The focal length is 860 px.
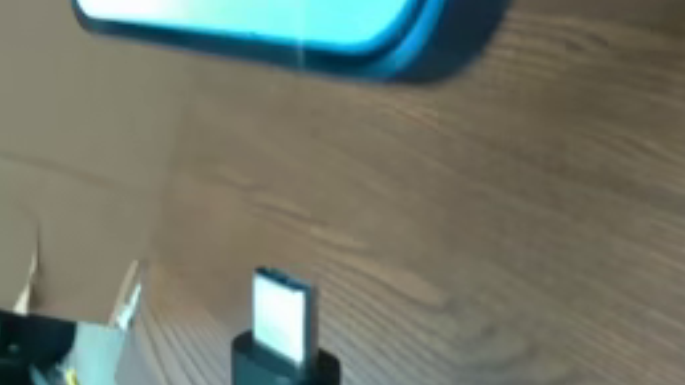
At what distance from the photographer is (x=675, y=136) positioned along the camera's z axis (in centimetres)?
39.1

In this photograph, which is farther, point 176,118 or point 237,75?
point 176,118

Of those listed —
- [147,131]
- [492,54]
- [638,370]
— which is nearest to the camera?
[638,370]

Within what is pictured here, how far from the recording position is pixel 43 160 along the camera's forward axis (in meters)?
0.801

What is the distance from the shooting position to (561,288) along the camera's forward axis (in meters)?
0.423

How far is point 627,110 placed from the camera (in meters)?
0.417

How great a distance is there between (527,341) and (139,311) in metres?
0.530

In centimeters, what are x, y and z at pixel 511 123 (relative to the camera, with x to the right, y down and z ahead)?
(9.2, -3.7, 48.1)

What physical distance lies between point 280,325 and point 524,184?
39.5cm

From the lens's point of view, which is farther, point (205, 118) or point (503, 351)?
point (205, 118)

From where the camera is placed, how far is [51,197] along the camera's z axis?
812 mm

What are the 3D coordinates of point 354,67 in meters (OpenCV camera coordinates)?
(0.001, -0.009, 0.067)

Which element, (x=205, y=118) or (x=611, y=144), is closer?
(x=611, y=144)

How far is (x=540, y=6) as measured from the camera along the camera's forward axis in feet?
1.588

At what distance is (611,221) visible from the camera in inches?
16.05

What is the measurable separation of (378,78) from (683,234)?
343 mm

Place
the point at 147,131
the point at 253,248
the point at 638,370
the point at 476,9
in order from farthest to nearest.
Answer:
the point at 147,131 > the point at 253,248 > the point at 638,370 > the point at 476,9

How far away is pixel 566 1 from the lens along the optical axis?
0.470 metres

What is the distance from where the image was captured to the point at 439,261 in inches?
19.74

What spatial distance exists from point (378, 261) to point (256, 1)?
0.478 meters

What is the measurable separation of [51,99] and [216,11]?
75.8 cm

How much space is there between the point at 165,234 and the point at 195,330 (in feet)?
0.465

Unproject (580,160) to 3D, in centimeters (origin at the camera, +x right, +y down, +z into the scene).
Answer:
(11.7, -1.5, 43.4)
